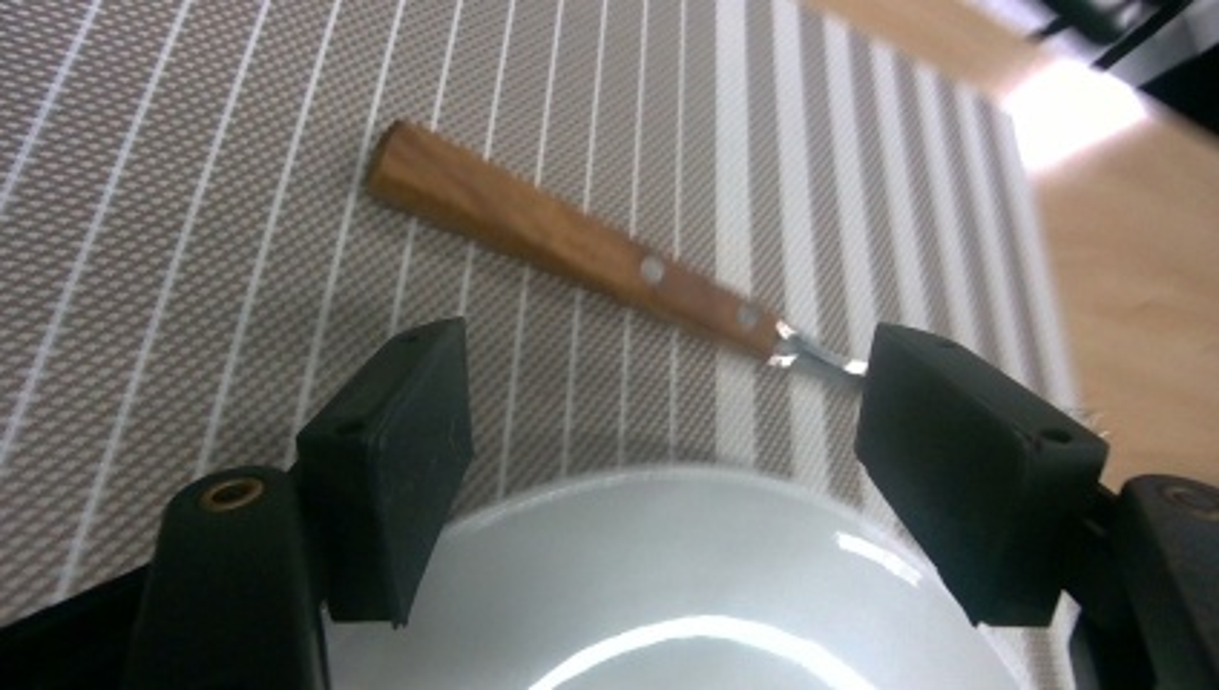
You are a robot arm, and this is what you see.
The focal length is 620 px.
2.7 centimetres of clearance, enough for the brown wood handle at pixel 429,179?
Yep.

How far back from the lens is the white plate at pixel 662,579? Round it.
Roughly 12 centimetres.

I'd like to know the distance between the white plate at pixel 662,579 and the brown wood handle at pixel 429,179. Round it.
Roughly 9 centimetres.

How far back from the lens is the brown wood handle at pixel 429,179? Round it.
Roughly 12 centimetres.

